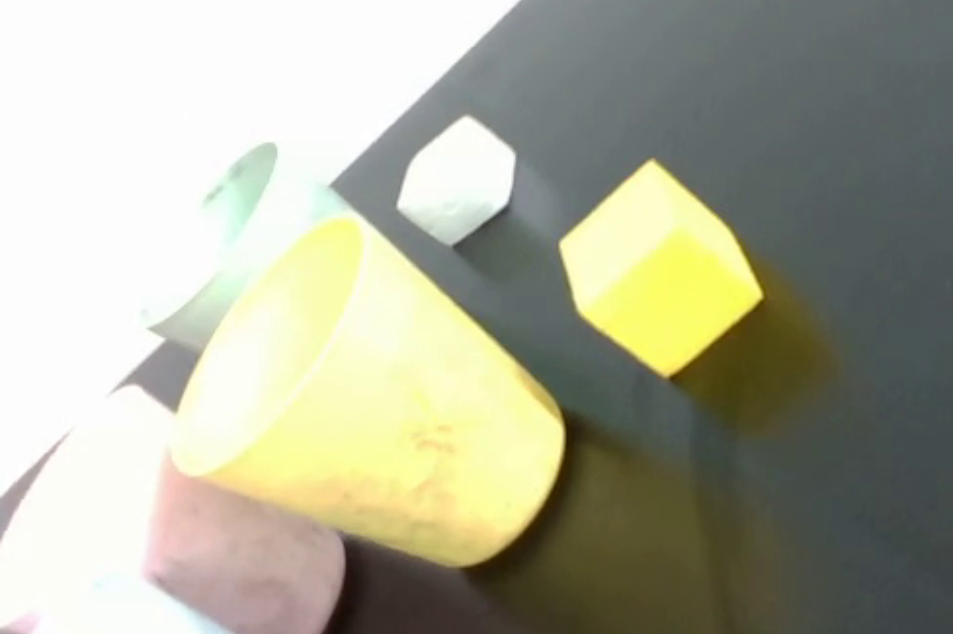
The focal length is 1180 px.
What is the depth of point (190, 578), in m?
0.343
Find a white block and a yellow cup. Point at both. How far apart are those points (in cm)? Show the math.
White block: pixel (459, 176), depth ≈ 45.6 cm
Yellow cup: pixel (373, 400), depth ≈ 28.8 cm
Gap in the image plane ≈ 7.2 cm
Depth gap = 45.6 − 28.8 = 16.8 cm
Distance = √(gap in the image plane² + depth gap²) = √(7.2² + 16.8²) = 18.3 cm
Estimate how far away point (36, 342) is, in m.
0.688
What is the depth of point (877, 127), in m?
0.322
